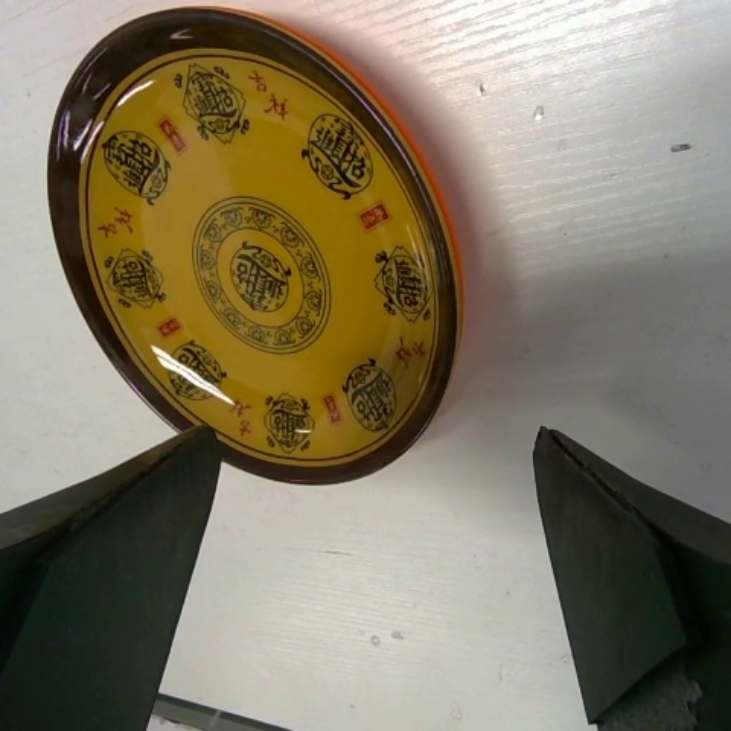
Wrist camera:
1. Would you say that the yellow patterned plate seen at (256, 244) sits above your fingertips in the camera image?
yes
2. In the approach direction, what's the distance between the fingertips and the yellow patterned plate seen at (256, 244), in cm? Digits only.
7.3
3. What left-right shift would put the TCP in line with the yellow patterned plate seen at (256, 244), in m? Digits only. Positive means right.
-0.041
